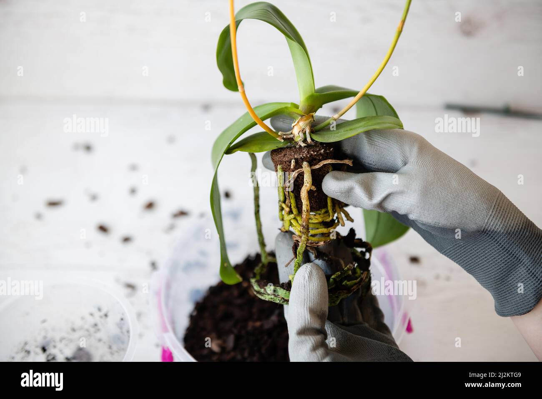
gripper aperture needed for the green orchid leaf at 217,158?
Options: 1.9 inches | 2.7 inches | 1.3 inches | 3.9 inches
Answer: 1.9 inches
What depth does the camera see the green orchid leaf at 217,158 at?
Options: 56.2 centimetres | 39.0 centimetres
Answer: 39.0 centimetres
